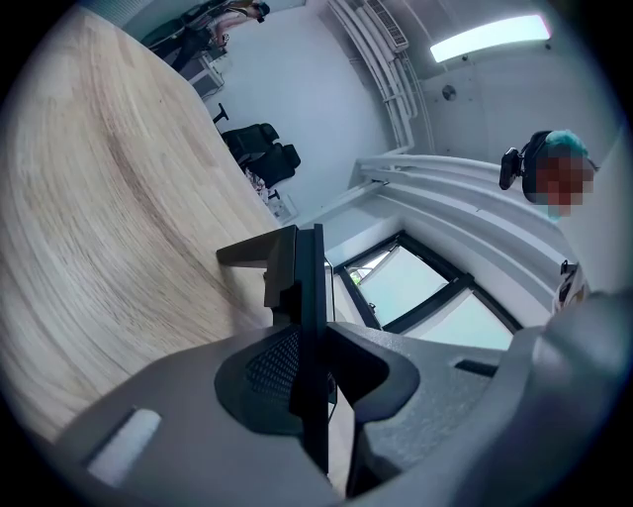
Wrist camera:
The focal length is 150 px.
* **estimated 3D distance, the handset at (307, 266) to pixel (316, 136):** 2.469 m.
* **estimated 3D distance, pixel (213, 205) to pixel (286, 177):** 2.148 m.
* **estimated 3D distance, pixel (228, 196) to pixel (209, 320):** 0.227 m.
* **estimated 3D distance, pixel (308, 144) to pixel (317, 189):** 0.712 m.
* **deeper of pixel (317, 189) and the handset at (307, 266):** Pixel (317, 189).
